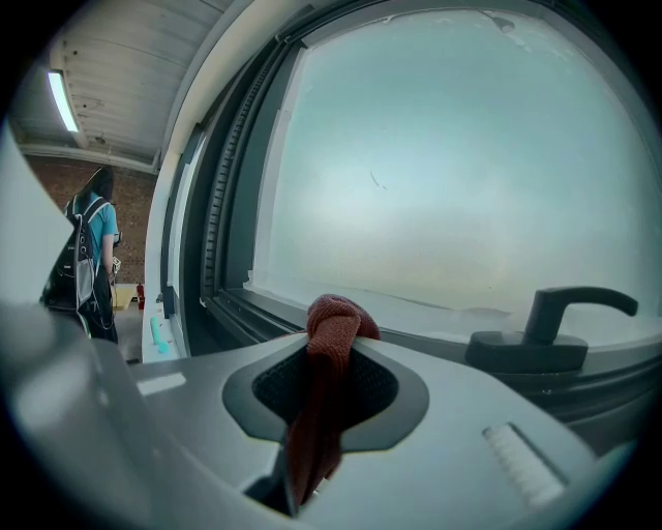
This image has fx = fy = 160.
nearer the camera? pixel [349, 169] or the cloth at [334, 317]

the cloth at [334, 317]

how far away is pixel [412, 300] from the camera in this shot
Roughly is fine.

13cm

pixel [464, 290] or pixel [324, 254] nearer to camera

pixel [464, 290]

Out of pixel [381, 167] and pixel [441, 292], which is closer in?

pixel [441, 292]

